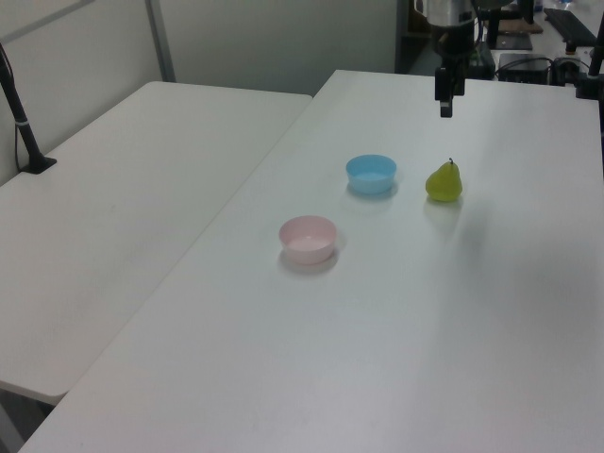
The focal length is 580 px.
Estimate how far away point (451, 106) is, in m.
1.066
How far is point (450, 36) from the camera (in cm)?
100.2
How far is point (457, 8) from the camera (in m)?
0.965
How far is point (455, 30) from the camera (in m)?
1.003
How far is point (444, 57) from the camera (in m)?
1.027
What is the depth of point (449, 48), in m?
1.015
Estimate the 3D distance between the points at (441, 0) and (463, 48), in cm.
9.7
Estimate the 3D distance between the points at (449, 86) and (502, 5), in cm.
18.4
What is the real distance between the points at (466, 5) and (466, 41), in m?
0.065
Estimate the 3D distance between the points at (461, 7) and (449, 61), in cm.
9.8
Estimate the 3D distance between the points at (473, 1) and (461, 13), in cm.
9.4
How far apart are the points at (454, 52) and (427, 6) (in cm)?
9.2
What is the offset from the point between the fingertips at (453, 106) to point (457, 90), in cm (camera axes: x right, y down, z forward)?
1.4, -3.7, 2.3
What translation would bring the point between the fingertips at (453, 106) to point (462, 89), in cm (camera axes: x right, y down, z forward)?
2.3, -3.7, 1.7
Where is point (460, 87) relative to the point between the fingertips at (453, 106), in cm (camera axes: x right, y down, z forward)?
1.7, -4.1, 1.7
